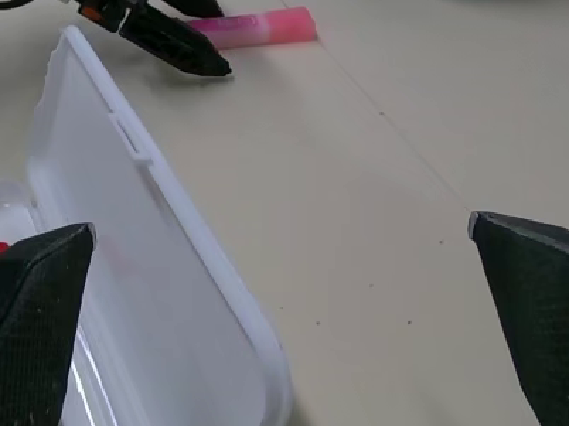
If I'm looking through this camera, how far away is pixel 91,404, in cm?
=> About 21.1 cm
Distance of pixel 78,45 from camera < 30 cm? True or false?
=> True
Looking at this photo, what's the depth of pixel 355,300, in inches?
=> About 10.3 in
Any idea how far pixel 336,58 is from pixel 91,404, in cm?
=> About 28.5 cm
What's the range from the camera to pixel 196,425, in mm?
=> About 173 mm
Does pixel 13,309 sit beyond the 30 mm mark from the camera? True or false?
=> True
